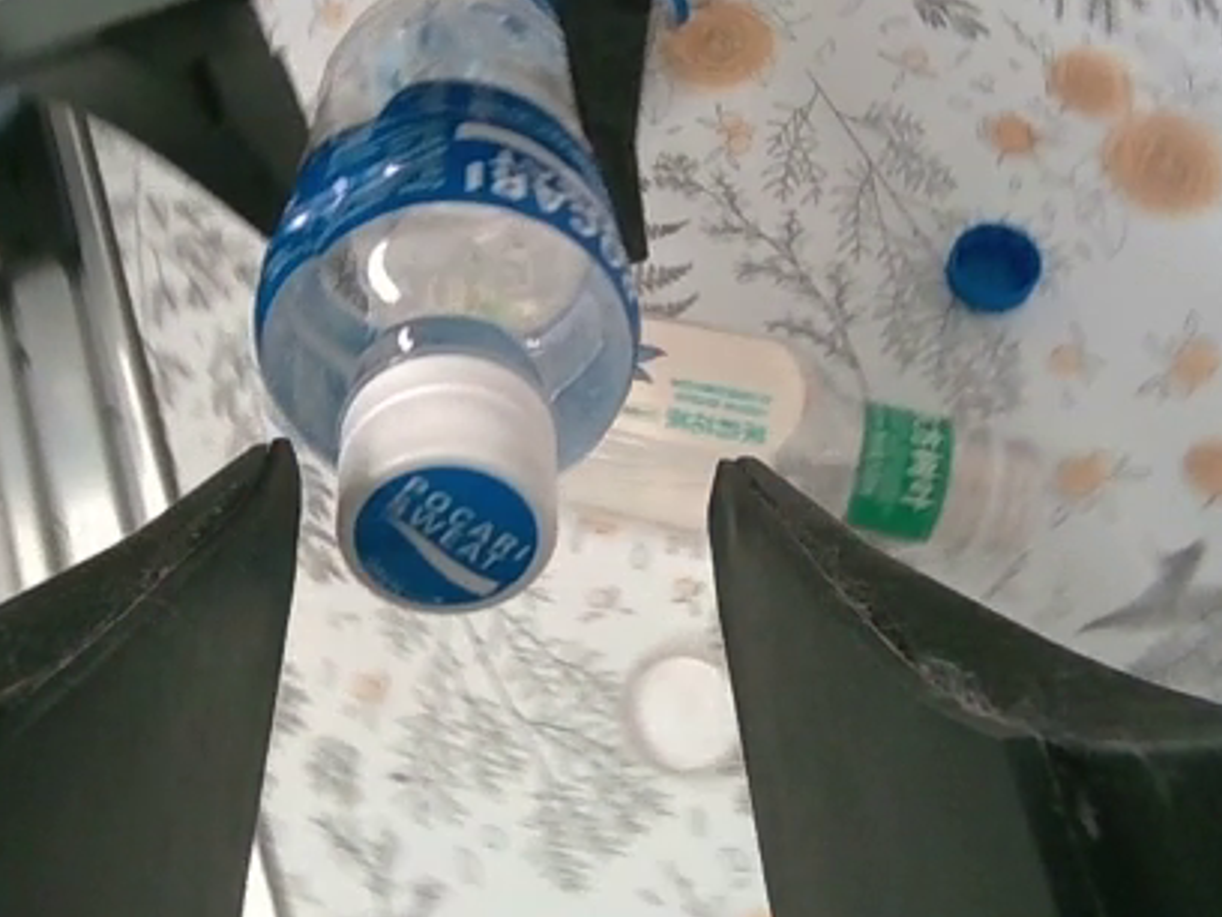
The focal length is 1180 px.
the depth move for the blue logo to reach the loose white cap located at (x=687, y=711), relative to the camera, is farther
Considering only the image's vertical axis, the way the wider bottle lies from the blue cap located at (x=995, y=265) is down.
In the image, the blue cap located at (x=995, y=265) is, relative to the loose white cap located at (x=687, y=711), on the right.
The vertical direction in the picture that takes the loose white cap located at (x=687, y=711) to the blue cap located at (x=995, y=265) is up.
